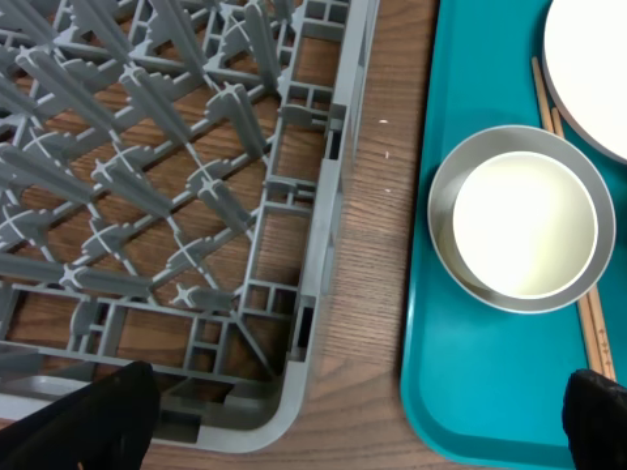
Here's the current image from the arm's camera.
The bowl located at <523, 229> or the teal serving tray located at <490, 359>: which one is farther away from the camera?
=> the teal serving tray
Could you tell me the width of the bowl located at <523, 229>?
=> 11.9 centimeters
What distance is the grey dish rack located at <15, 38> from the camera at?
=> 28.8 centimeters
